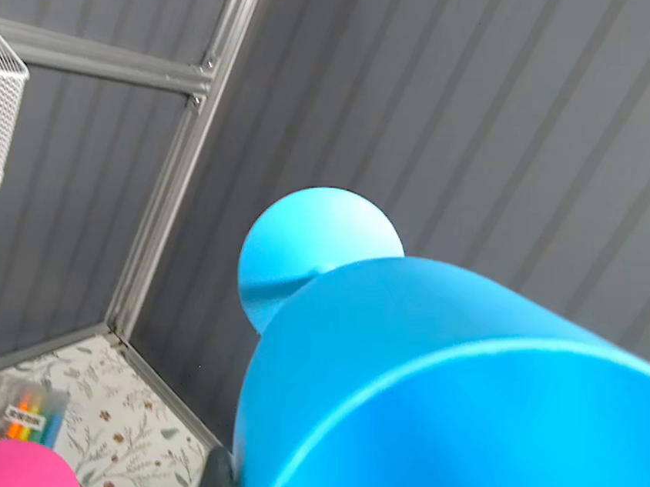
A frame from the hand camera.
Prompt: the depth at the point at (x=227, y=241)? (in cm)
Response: 83.6 cm.

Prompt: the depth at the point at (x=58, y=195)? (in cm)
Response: 67.4 cm.

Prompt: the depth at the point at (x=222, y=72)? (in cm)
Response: 78.6 cm.

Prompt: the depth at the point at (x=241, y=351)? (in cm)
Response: 85.0 cm.

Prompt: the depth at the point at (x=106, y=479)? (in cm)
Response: 67.1 cm.

